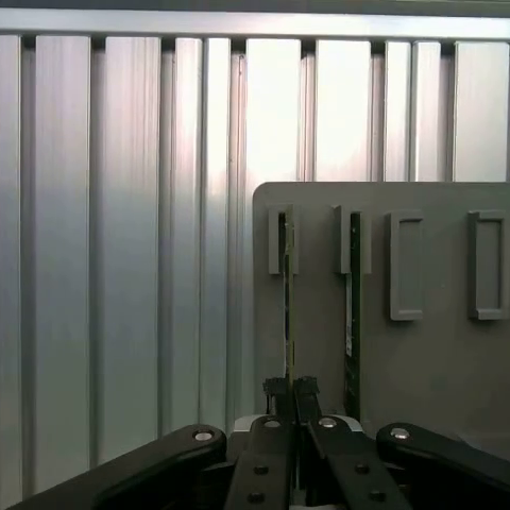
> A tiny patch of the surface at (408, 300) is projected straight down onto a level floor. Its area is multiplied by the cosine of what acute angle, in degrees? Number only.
6
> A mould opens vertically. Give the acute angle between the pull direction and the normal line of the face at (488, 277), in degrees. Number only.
4
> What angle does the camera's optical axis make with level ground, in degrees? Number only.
87
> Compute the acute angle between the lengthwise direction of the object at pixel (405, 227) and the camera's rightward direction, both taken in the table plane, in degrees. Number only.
89
